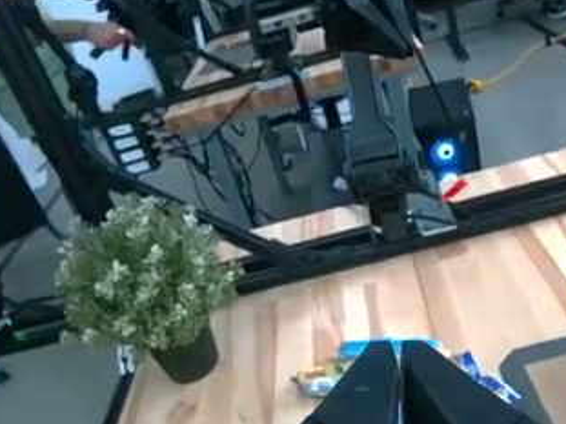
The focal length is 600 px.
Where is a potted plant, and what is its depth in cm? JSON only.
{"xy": [142, 275], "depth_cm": 57.7}
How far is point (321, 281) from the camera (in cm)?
80.9
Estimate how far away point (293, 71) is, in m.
1.677
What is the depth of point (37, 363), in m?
2.321
